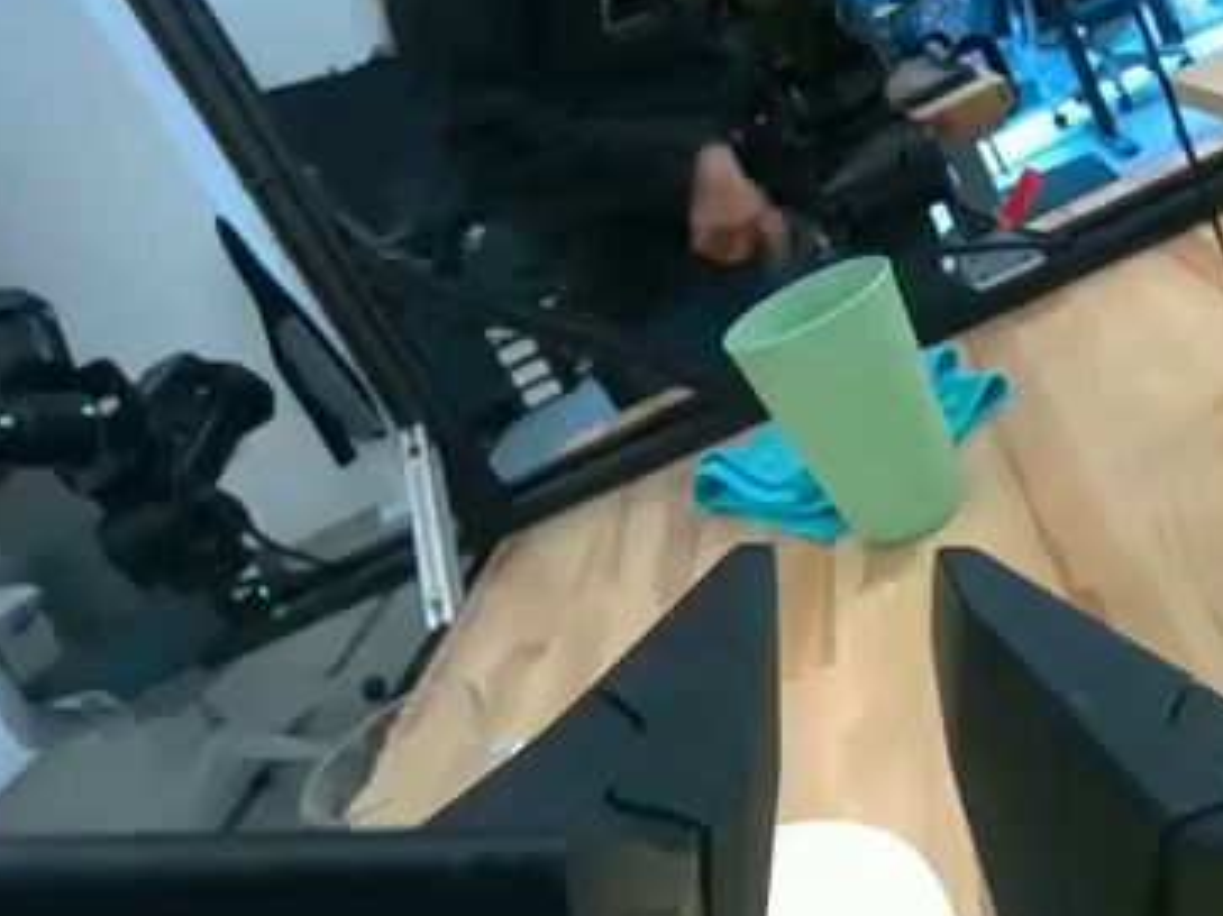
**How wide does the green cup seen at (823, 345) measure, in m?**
0.067

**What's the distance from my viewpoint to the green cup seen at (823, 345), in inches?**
18.8

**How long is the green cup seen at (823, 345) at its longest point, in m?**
0.139

